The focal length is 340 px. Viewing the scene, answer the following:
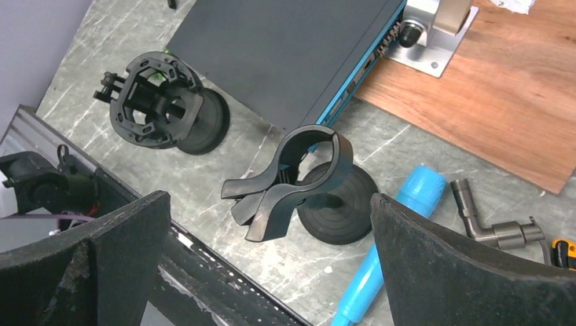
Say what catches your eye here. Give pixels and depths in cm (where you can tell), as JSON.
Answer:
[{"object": "black clip stand", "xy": [297, 177]}, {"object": "wooden board", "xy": [524, 86], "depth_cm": 39.2}]

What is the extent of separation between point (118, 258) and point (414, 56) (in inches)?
16.94

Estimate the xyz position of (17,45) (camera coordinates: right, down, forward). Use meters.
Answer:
(-0.539, -0.233, 0.657)

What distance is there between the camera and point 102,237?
9.4 centimetres

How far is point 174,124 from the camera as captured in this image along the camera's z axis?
0.387m

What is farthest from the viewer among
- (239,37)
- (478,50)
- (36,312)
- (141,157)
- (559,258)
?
(141,157)

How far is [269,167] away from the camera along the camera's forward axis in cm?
24.0

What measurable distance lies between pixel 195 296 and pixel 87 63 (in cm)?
50.3

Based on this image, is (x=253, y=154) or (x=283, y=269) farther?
(x=253, y=154)

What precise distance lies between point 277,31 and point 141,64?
191mm

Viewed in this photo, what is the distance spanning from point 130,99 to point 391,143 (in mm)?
319

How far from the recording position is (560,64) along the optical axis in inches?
15.10

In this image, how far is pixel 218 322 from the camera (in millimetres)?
487

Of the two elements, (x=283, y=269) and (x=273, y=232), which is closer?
(x=273, y=232)

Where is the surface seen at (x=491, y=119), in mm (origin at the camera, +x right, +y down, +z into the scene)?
(239, -52, 400)

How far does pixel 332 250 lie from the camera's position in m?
0.453

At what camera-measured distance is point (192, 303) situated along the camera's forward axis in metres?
0.505

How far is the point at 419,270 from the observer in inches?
3.80
